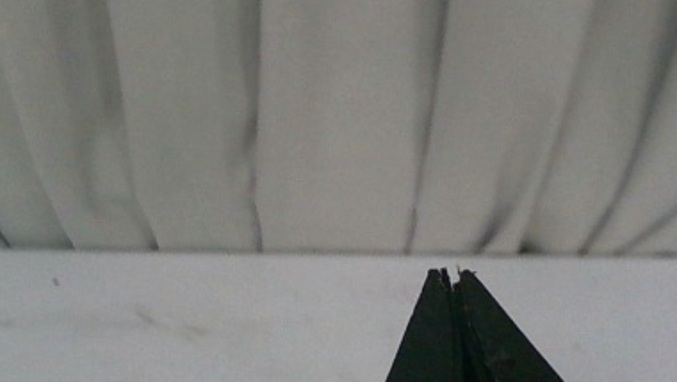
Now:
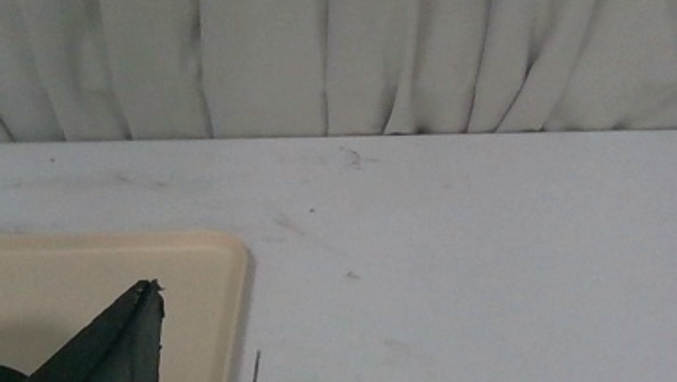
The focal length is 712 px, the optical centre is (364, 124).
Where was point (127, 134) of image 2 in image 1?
[152, 244]
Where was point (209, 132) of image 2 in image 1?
[257, 246]
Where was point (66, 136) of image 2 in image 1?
[74, 244]
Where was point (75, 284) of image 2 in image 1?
out of view
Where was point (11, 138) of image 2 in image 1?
[3, 243]
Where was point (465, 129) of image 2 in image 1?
[585, 250]
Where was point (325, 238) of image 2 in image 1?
out of view
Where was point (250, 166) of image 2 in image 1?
[313, 302]
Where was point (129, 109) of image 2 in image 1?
[156, 221]
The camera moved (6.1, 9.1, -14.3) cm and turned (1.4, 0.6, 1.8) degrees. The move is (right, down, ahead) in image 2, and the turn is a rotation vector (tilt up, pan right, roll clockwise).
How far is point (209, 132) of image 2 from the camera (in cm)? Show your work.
Match in image 1: (257, 246)
Lens distortion: small
Without the rotation = (257, 246) rotated by (-1.4, -0.6, -1.8) degrees = (253, 268)
Disparity in y = 268 - 132 = 136 px
Pixels from centre = 268 - 124 = 144 px
Depth = (focal length * move down - pixels from centre * move ahead) / disparity = (712 * 9.1 - 144 * (-14.3)) / 136 = (6479.2 - (-2059.2)) / 136 = 8538.4 / 136 = 62.8 cm
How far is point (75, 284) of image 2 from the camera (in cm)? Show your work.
Match in image 1: out of view, so can't triangulate
Depth ≈ 47.5 cm
